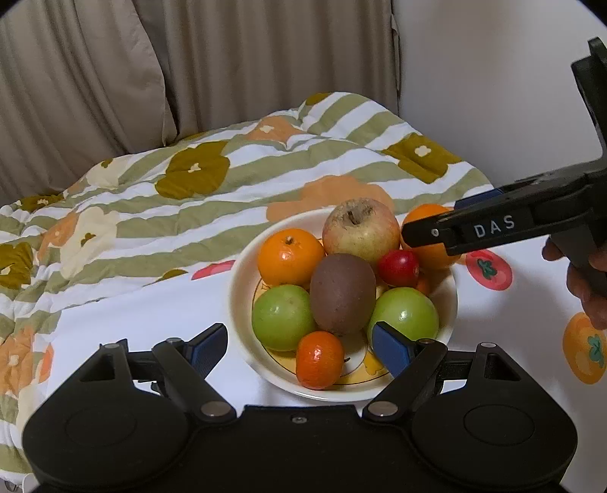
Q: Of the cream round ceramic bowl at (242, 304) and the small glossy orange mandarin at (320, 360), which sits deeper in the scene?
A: The cream round ceramic bowl is the more distant one.
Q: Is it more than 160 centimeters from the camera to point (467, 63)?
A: No
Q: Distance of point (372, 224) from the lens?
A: About 22.7 centimeters from the camera.
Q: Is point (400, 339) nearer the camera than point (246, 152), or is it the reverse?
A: It looks like point (400, 339) is nearer.
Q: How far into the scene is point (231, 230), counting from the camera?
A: Approximately 61.0 centimeters.
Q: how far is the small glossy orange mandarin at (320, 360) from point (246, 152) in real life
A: The distance is about 70.7 centimeters.
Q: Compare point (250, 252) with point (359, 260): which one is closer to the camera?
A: Pretty sure it's point (359, 260).
